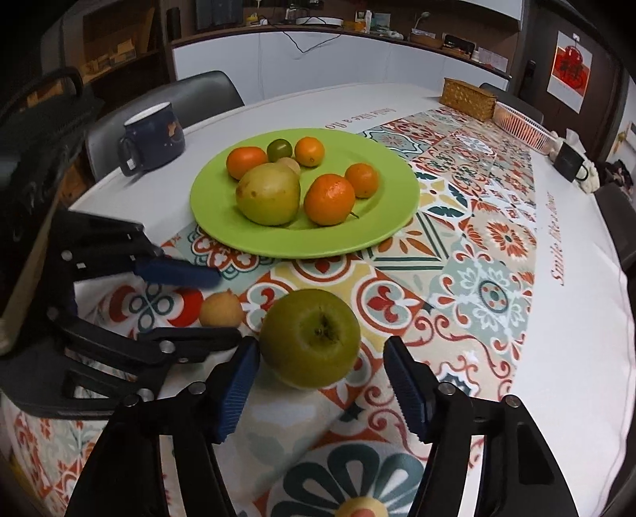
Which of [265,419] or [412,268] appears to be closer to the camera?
[265,419]

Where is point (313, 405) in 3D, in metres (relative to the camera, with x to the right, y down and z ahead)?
(-0.004, 0.072, 0.121)

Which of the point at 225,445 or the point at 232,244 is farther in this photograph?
the point at 232,244

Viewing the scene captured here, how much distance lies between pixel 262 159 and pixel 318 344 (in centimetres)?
18.6

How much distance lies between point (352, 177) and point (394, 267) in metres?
0.09

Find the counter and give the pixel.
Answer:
(576, 338)

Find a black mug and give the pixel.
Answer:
[571, 160]

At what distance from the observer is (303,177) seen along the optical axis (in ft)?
0.77

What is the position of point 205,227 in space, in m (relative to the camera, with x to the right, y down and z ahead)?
(-0.088, -0.036, 0.170)

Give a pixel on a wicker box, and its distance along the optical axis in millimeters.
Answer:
(470,99), 488 millimeters

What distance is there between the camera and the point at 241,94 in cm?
81.8

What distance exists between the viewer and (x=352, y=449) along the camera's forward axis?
0.347 ft

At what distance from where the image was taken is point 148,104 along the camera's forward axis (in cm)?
31.8

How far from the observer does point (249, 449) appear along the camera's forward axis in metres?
0.10

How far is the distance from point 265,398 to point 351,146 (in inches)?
10.66

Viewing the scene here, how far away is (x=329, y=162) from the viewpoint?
0.25 meters

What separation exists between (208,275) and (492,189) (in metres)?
0.35

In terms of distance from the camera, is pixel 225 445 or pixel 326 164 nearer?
pixel 225 445

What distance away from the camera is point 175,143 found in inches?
10.62

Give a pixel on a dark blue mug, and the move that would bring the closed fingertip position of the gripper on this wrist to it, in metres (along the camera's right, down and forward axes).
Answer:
(153, 137), offset (-0.229, -0.221, 0.105)

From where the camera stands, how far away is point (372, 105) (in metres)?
0.44

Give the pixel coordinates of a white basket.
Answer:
[524, 127]

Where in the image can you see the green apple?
(312, 338)
